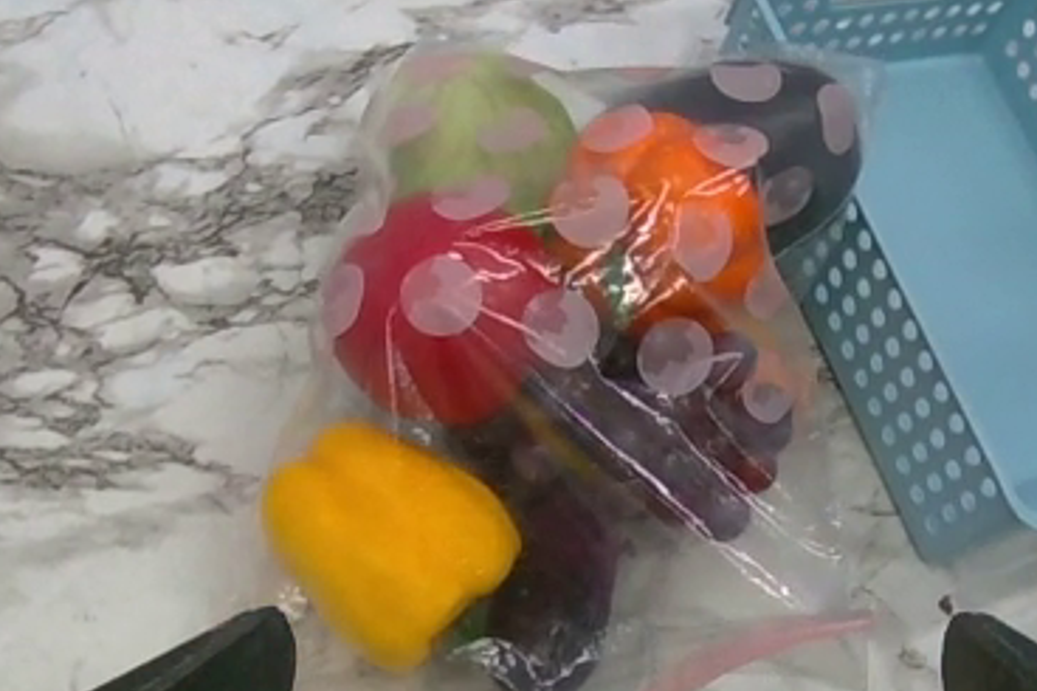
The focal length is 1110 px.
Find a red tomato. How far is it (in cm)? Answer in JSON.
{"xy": [432, 317], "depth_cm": 34.6}
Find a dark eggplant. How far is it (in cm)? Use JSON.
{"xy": [776, 114], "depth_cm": 39.3}
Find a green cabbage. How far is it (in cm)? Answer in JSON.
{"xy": [474, 114], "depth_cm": 39.8}
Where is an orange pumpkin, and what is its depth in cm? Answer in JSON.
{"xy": [672, 232], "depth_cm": 36.3}
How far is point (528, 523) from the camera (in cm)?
39.8
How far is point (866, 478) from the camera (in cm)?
52.0
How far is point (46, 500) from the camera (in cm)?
40.3
